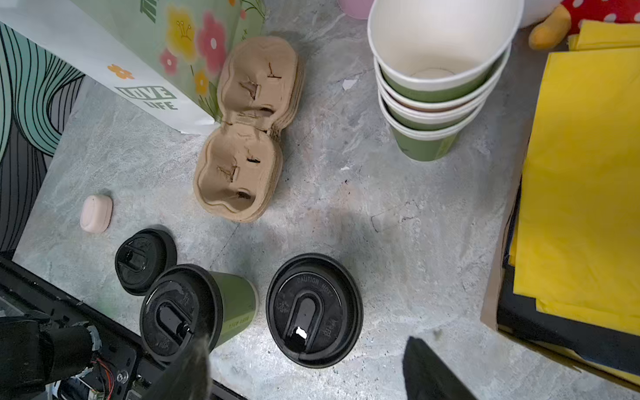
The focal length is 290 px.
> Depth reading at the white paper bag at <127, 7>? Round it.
24cm
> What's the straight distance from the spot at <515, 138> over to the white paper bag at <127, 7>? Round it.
40cm
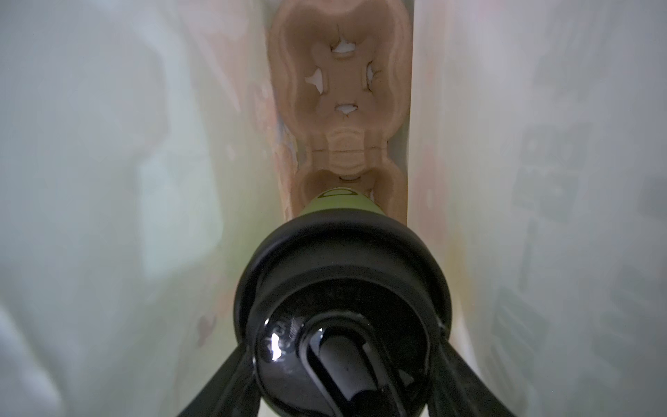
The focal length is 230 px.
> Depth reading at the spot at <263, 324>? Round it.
7cm
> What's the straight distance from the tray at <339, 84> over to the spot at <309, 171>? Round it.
8cm
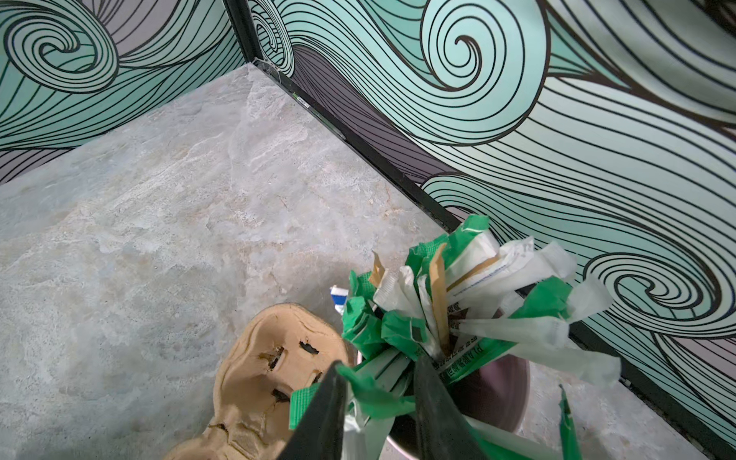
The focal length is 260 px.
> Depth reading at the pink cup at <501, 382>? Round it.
16cm
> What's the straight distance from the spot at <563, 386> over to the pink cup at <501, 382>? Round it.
21cm
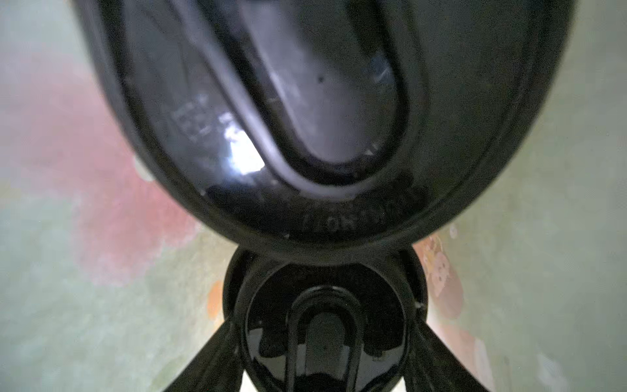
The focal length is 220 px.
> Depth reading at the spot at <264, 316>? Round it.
7cm
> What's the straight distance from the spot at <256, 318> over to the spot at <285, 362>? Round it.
2cm
